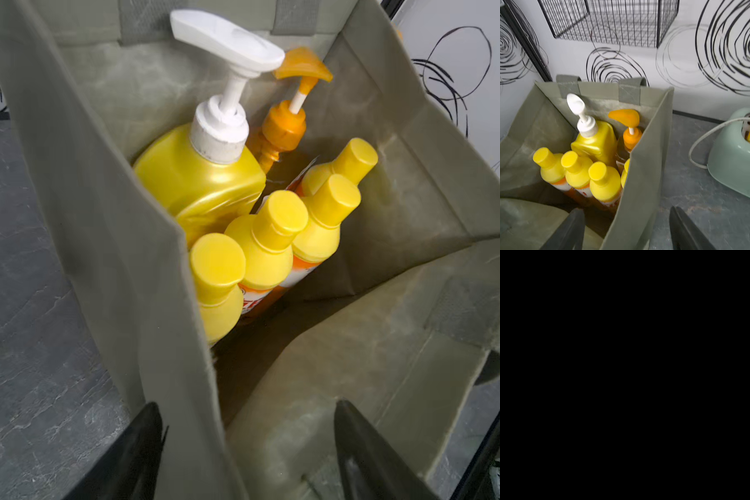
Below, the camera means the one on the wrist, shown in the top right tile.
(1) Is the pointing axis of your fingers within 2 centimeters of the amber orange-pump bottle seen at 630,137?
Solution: no
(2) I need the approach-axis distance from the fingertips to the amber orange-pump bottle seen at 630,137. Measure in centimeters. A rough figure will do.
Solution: approx. 17 centimeters
